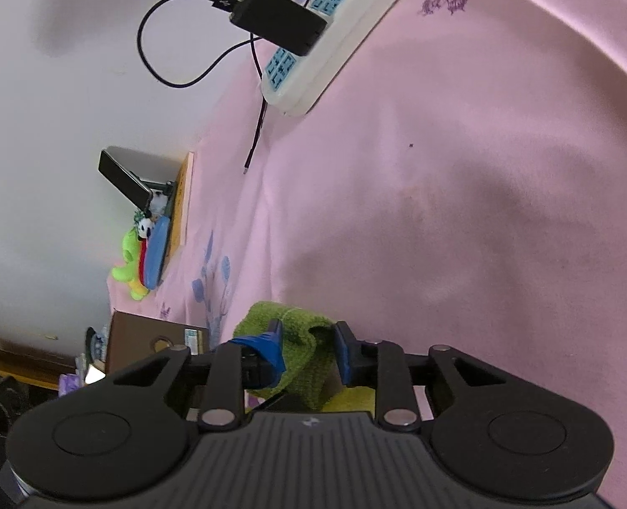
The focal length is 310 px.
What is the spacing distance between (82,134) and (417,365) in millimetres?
735

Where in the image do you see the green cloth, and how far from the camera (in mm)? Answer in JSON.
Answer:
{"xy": [297, 325], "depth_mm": 139}

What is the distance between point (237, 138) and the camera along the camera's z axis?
39.1 cm

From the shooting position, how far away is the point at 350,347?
0.103m

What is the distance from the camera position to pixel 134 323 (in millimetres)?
282

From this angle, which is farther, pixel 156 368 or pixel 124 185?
pixel 124 185

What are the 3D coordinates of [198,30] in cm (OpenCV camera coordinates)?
(-19.7, -38.2, 40.2)

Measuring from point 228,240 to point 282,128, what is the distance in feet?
0.443

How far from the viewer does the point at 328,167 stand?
0.211 metres

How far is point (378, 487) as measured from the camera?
4.0 cm

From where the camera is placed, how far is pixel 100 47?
0.361 meters

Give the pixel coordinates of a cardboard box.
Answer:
(155,342)

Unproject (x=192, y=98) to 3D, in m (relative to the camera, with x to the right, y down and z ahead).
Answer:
(-0.234, -0.302, 0.517)

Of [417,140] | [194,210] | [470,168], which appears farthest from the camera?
[194,210]

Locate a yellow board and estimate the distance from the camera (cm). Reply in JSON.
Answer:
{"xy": [180, 200], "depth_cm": 57.1}

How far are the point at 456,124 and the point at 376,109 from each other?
66 millimetres

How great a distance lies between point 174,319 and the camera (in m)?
0.463

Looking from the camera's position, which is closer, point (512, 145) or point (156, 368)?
point (156, 368)

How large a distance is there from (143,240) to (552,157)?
77.5 cm

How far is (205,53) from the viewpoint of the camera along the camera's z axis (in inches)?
17.43
